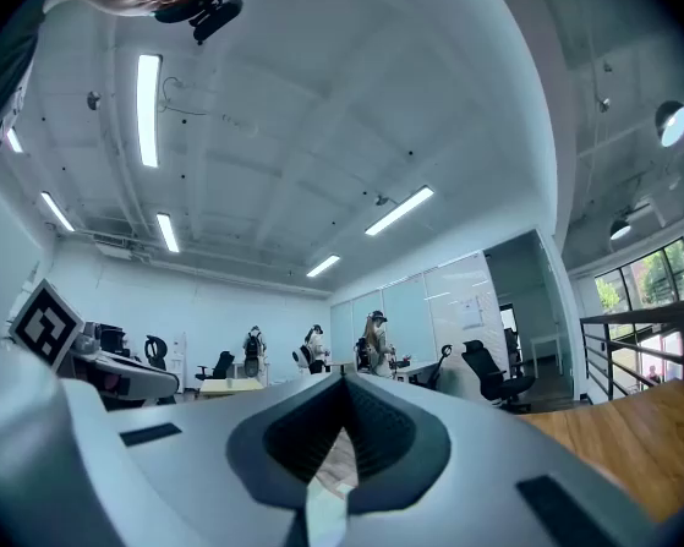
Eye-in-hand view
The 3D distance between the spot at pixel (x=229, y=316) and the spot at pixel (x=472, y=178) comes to 19.6 feet.
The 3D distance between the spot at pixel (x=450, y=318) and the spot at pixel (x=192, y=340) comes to 17.6 feet.
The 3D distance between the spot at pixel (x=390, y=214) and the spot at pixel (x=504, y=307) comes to 15.8 feet.
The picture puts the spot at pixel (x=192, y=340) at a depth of 11.2 feet.
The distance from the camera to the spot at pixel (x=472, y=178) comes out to 8.5 feet.
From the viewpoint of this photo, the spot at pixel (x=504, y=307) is 14.1 feet away.
